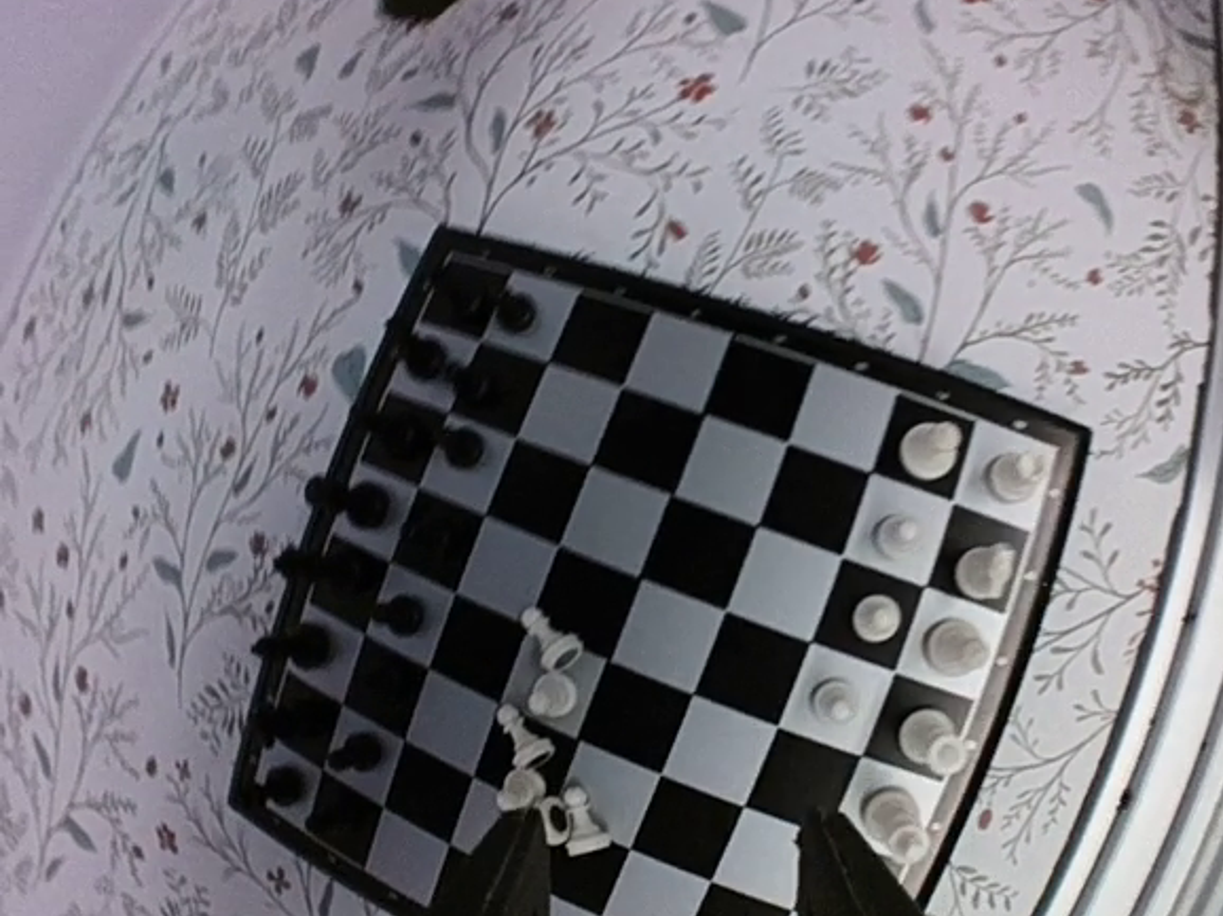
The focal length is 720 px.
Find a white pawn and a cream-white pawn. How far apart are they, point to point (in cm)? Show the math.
White pawn: pixel (589, 838), depth ≈ 22.6 cm
Cream-white pawn: pixel (927, 451), depth ≈ 24.0 cm
Gap across the image ≈ 17.7 cm
Depth gap = 24.0 - 22.6 = 1.4 cm
Total distance = √(gap across the image² + depth gap²) = √(17.7² + 1.4²) = 17.8 cm
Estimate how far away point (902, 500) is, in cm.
24.4
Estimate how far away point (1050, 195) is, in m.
0.271
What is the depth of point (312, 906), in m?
0.265
